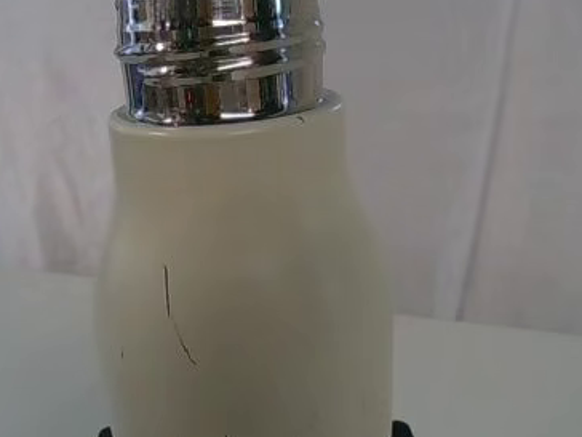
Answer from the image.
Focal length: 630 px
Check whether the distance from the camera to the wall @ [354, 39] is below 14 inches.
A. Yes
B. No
B
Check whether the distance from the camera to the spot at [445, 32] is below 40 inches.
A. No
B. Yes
B
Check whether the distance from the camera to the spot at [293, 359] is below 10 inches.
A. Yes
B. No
A
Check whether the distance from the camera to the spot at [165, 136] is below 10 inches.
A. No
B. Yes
B
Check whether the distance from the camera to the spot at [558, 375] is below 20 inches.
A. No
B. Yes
B
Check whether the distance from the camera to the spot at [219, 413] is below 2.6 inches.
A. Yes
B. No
B
